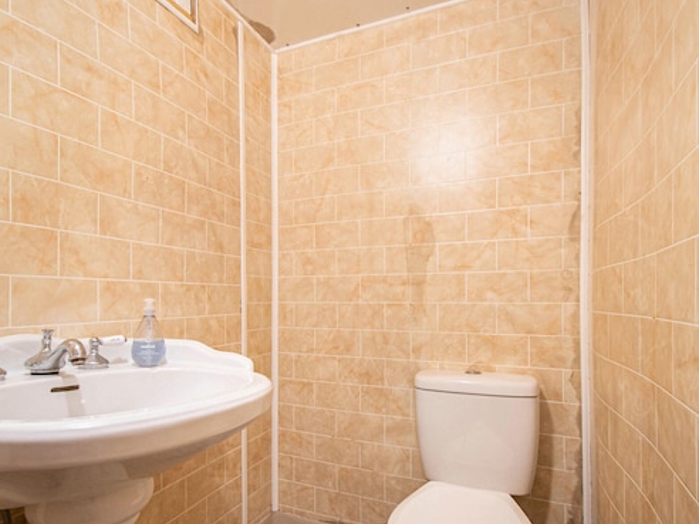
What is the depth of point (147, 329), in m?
1.072
